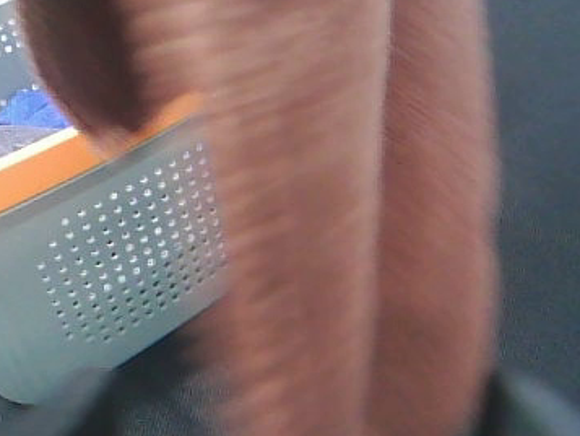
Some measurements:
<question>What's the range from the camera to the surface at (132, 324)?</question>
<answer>547 millimeters</answer>
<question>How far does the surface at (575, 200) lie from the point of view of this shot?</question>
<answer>648 millimeters</answer>
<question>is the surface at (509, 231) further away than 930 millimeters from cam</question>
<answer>No</answer>
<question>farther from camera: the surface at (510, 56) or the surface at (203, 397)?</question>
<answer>The surface at (510, 56)</answer>
